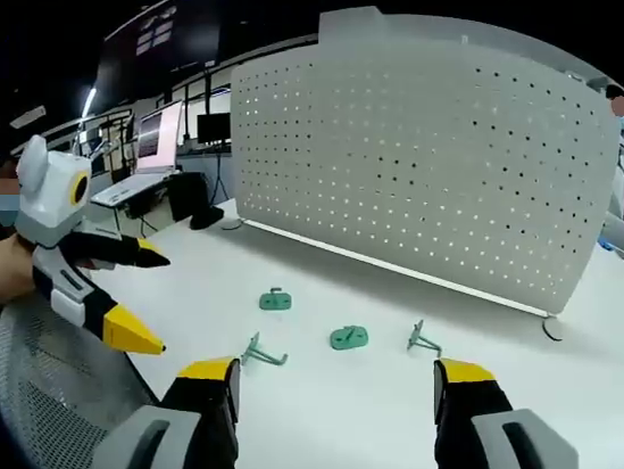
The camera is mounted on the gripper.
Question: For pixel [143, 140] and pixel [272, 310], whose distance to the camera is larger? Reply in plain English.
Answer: Farther: pixel [143, 140]

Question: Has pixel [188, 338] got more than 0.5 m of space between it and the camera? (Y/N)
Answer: N

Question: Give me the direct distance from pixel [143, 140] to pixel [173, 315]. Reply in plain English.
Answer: About 0.806 m, straight-line.

